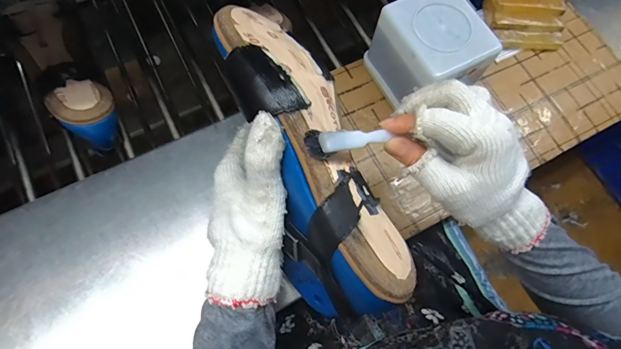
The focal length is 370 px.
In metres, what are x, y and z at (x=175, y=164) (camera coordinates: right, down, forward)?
(-0.162, -0.012, 0.448)

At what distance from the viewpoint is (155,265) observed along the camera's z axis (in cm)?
41.0

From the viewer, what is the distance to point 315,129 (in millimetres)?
255

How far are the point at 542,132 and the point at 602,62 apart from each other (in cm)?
16.3

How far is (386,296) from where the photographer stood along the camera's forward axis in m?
0.248

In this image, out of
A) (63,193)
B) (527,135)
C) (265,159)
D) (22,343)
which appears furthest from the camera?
(527,135)

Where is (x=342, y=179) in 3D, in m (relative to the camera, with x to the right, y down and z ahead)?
(0.023, 0.003, 0.261)

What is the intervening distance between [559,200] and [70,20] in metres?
1.538

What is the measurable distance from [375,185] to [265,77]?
0.237 m

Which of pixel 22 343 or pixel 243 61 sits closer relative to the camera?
pixel 243 61

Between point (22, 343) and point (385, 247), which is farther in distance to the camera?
point (22, 343)

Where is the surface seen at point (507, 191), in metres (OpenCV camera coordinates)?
(0.143, 0.012, 0.269)

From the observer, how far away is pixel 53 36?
47.8 centimetres

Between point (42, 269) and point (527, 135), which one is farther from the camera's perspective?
point (527, 135)

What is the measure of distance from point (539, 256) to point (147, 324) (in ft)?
1.239

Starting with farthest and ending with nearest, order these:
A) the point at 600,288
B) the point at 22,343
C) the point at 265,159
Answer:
the point at 22,343 → the point at 600,288 → the point at 265,159

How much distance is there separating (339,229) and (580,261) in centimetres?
22.1

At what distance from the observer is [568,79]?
51.2 cm

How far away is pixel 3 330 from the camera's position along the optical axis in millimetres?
387

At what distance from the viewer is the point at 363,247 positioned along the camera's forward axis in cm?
24.8

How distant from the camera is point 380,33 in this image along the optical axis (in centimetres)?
43.2

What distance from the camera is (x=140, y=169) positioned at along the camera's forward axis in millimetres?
447

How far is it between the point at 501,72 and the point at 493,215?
1.026ft
